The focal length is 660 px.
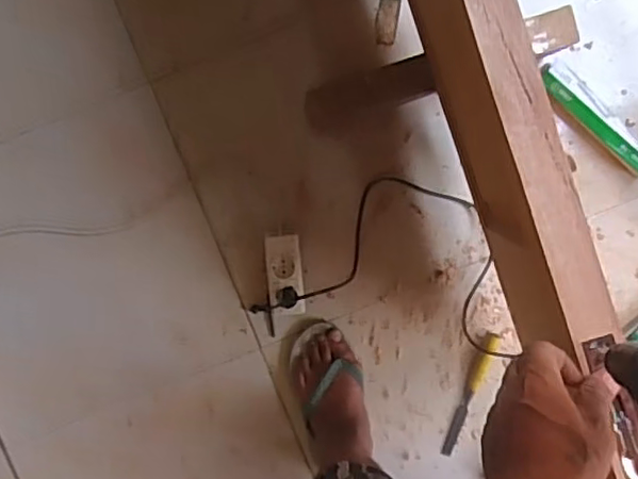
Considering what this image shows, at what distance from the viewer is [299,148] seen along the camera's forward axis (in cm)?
111.0

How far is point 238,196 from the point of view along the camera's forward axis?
3.731 feet

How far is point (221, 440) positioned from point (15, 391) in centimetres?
37.4

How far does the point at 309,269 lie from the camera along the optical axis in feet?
3.676

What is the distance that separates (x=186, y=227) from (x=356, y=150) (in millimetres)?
323

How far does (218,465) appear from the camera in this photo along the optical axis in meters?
1.178

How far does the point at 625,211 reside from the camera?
3.899 ft

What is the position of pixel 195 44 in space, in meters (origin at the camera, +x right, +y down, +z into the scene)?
(-0.209, -0.330, 1.136)

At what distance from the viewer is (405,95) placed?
111.4 centimetres

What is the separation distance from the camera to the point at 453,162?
1.141 meters

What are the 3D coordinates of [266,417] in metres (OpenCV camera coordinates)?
(-0.095, 0.324, 1.173)

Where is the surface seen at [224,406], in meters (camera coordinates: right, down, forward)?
(-0.171, 0.301, 1.168)

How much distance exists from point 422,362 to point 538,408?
73.0cm

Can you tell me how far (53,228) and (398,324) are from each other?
2.068 ft

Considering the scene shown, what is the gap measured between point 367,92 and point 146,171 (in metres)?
0.405

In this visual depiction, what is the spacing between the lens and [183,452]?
1170 millimetres

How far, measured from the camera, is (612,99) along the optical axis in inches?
45.47

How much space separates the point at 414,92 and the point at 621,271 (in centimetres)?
50.6
